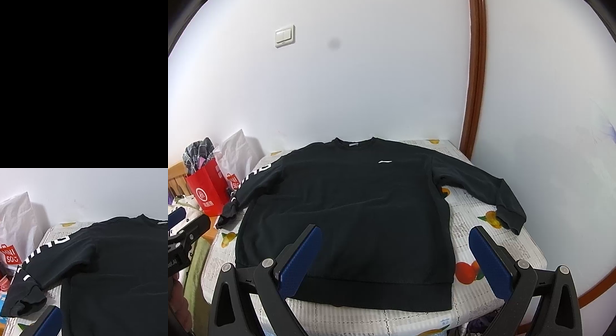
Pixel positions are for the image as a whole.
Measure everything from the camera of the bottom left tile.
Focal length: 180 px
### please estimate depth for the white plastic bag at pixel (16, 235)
64.9 cm

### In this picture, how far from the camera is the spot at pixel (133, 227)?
60.9 cm

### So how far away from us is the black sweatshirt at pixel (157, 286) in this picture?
37.3 cm

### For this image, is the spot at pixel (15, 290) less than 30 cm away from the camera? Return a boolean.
false

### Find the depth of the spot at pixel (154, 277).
40.2 cm

